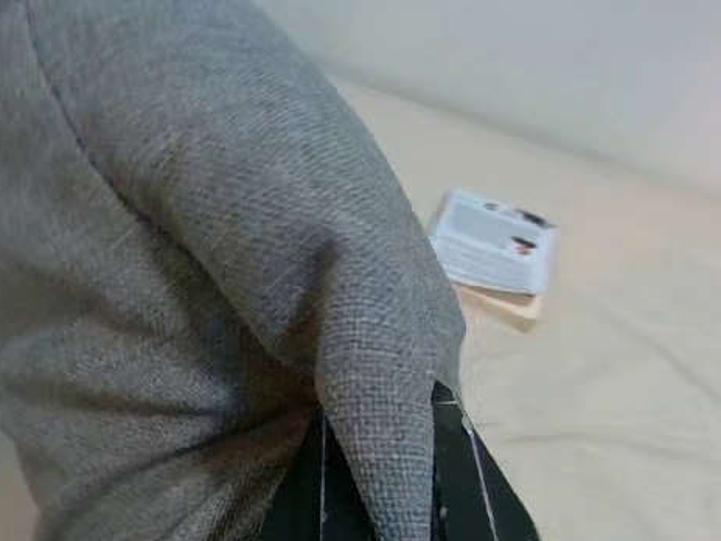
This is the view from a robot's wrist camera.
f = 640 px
From where the picture was taken, the spot at pixel (459, 540) is about 66 millimetres away.
From the look of it, the grey fabric at (184, 296) is 110 millimetres from the camera.
The distance from the camera to the spot at pixel (344, 224) is 88 millimetres.
